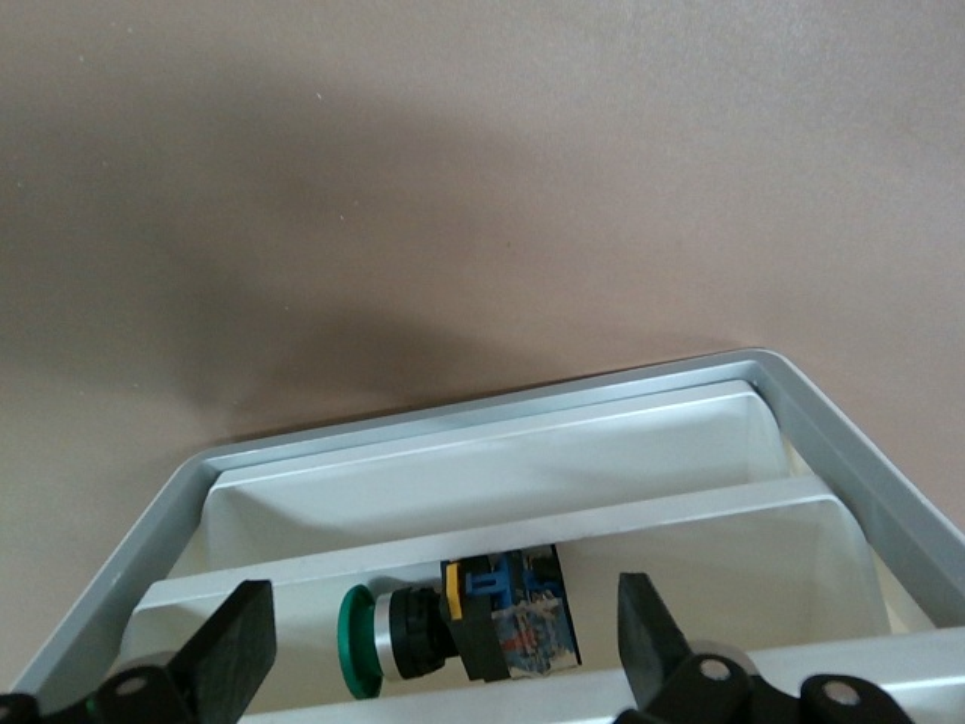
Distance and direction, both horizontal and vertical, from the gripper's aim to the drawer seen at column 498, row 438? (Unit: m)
0.015m right, 0.023m up
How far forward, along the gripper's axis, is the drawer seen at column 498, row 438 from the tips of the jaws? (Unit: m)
0.096m
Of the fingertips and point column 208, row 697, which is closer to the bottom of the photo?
point column 208, row 697
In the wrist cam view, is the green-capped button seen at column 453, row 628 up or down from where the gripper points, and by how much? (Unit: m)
0.020m down
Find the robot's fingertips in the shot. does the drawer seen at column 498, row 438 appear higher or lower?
higher
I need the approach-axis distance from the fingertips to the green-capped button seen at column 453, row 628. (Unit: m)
0.015m
